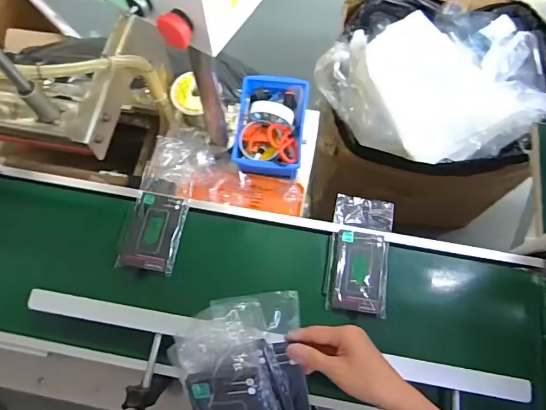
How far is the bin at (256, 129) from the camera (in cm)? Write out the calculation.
Edge pixels: (278, 76), (264, 176)
Actual size ≈ 20.6 cm
Size in the image = √((278 - 264)² + (176 - 76)²) = 101 px
Focal length ≈ 420 px
Distance = focal length · actual size / size in the image = 420 · 20.6 / 101 = 85.7 cm
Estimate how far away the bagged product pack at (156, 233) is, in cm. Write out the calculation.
Edge pixels: (162, 193), (142, 271)
Actual size ≈ 14.1 cm
Size in the image = √((162 - 142)² + (271 - 193)²) = 81 px
Distance = focal length · actual size / size in the image = 420 · 14.1 / 81 = 73.1 cm
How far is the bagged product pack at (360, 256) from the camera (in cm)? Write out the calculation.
Edge pixels: (365, 198), (354, 313)
Actual size ≈ 19.7 cm
Size in the image = √((365 - 354)² + (313 - 198)²) = 116 px
Distance = focal length · actual size / size in the image = 420 · 19.7 / 116 = 71.3 cm
